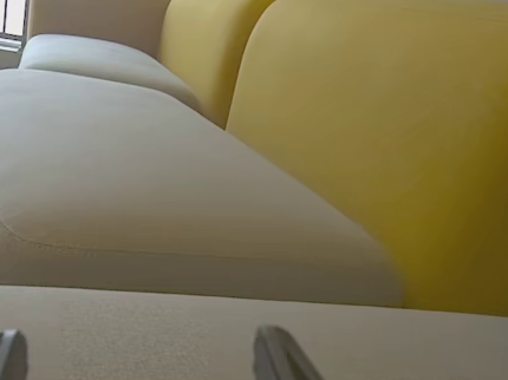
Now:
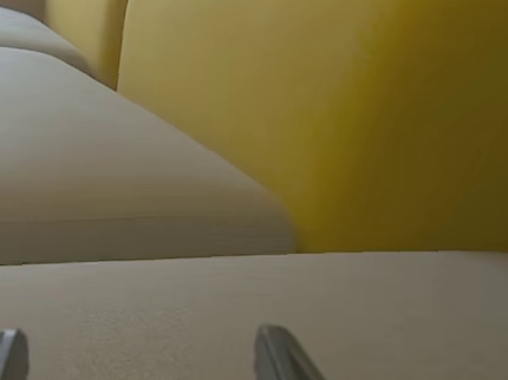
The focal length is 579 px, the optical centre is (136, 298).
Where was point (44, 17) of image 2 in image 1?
[159, 55]
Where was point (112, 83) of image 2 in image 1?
[222, 123]
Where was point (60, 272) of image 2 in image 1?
[187, 304]
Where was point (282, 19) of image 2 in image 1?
[406, 78]
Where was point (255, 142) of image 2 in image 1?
[366, 194]
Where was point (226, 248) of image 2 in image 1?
[331, 296]
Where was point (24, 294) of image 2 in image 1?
[157, 321]
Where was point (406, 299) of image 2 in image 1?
out of view
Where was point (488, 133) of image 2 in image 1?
out of view
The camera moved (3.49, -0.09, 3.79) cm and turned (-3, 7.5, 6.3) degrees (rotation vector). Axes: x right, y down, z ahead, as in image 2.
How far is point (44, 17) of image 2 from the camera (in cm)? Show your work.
Match in image 1: (159, 55)
Lens distortion: small
With the camera's turn undone = (159, 55) rotated by (3, -7.5, -6.3) degrees = (53, 20)
Parallax in x = 53 - 44 = 9 px, too small to triangulate
Depth: about 255.9 cm
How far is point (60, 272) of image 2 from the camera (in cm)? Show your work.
Match in image 1: (187, 304)
Lens distortion: small
With the camera's turn undone = (187, 304) rotated by (3, -7.5, -6.3) degrees = (110, 272)
Parallax in x = 110 - 60 = 50 px
Pixels from centre = 110 - 136 = -26 px
Depth = (focal length * move right - pixels from centre * move ahead) / parallax = (579 * 3.49 - (-26) * 3.79) / 50 = (2020.71 - (-98.54)) / 50 = 2119.25 / 50 = 42.4 cm
